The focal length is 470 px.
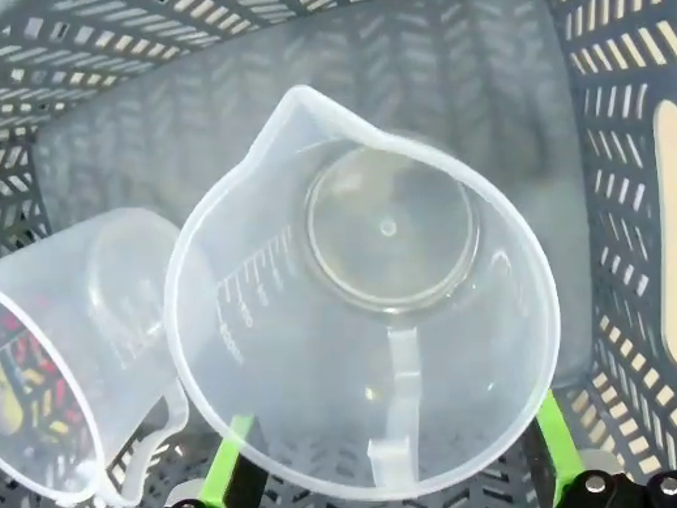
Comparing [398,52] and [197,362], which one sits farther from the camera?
[398,52]

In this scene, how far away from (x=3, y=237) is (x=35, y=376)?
0.273 feet

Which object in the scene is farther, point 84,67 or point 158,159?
point 158,159

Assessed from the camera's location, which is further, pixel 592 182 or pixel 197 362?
pixel 592 182

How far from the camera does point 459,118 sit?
195 mm

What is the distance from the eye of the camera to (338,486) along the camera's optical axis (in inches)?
4.28

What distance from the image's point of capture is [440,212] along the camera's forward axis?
0.684 ft

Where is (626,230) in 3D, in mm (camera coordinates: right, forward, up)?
(111, 159, 10)

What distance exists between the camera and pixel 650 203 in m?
0.135

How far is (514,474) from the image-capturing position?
182 millimetres

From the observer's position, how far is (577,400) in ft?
0.690

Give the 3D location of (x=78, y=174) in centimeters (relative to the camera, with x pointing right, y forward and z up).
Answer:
(-14.4, 23.5, 4.6)

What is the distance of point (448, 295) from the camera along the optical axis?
21.3cm

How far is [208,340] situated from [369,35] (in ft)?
0.474

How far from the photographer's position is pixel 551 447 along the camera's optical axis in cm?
10.3

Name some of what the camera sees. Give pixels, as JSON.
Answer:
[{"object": "measuring beaker", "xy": [365, 303]}]

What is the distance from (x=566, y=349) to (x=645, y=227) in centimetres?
9.4

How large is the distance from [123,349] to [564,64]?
21.2 centimetres
